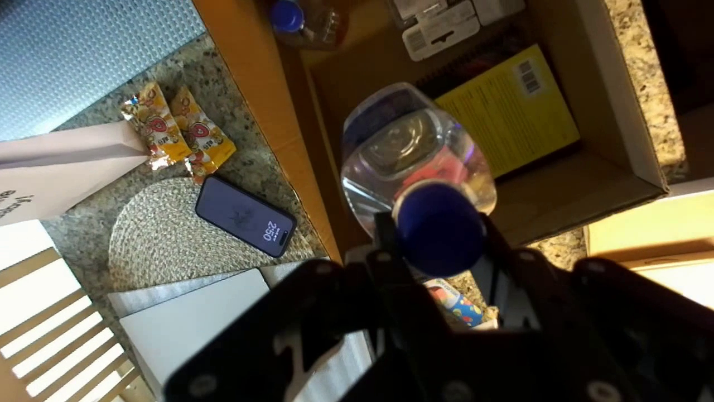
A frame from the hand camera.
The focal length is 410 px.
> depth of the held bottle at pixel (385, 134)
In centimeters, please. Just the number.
20.0
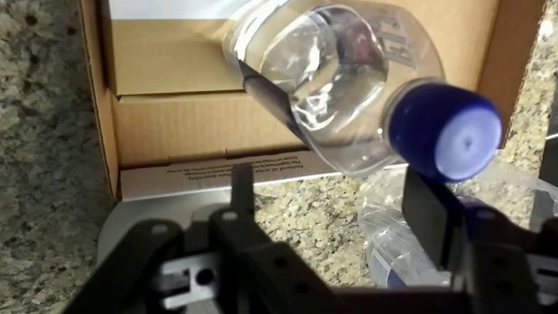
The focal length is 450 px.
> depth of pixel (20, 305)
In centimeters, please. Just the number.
34.6
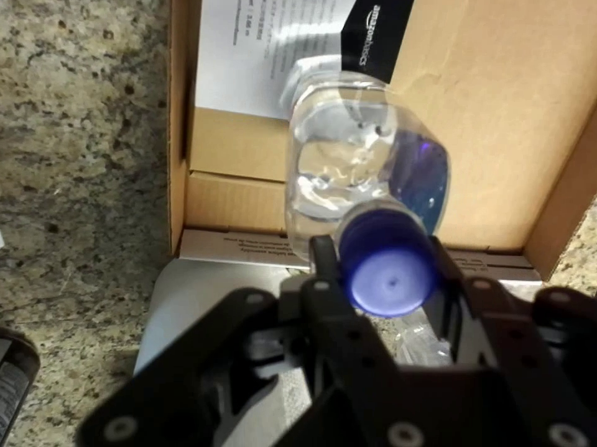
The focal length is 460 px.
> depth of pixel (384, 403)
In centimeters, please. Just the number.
7.6
